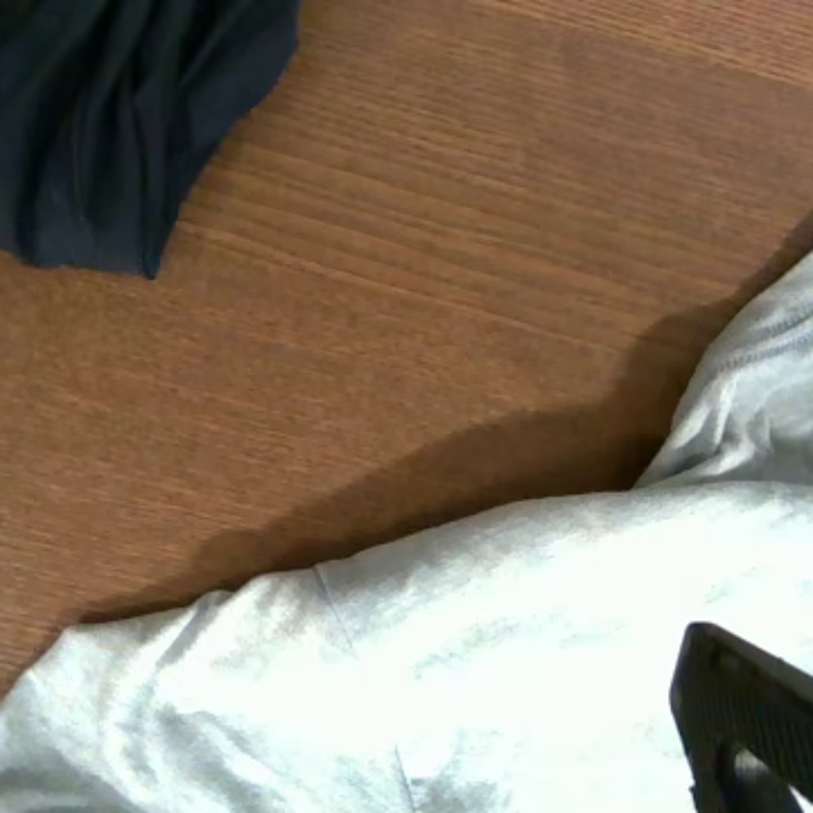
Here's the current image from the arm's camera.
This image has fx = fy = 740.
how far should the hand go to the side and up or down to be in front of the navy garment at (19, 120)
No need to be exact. 8 cm left and 6 cm up, then it's aligned.
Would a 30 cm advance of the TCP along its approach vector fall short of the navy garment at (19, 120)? no
